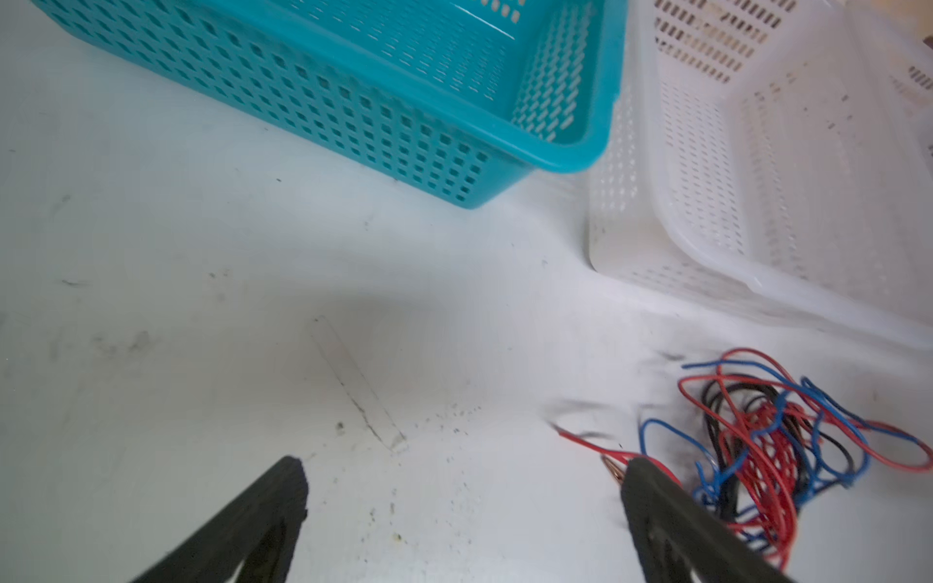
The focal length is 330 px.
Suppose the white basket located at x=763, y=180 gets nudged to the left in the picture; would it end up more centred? yes
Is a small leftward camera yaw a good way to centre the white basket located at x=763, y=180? no
